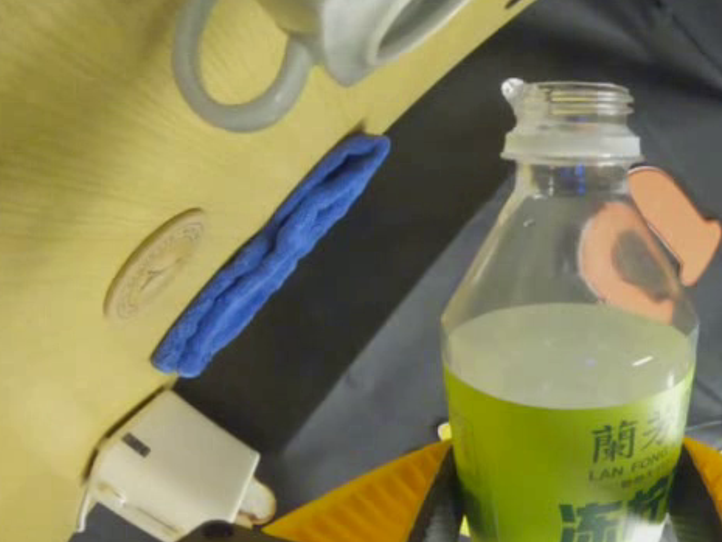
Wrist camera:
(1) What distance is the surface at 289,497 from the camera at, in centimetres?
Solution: 68 cm
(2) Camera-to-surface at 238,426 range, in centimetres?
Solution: 69 cm
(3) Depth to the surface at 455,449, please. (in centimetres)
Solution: 13 cm
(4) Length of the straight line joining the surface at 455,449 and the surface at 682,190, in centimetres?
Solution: 95 cm
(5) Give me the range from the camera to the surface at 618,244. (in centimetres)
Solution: 10 cm
